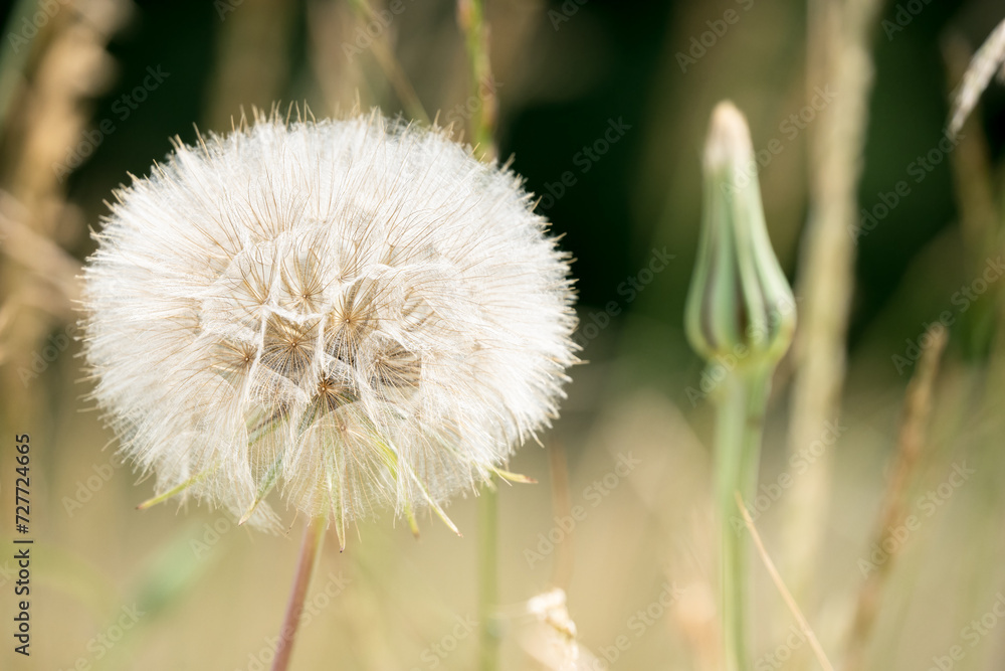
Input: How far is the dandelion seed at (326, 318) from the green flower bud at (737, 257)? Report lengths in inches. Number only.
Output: 2.9
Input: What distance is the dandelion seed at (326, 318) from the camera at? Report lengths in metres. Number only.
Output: 0.215
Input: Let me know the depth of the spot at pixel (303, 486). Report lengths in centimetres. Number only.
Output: 20.7
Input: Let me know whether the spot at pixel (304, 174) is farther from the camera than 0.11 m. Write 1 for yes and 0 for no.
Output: 1
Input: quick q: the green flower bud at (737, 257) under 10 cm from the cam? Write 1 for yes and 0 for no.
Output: 0
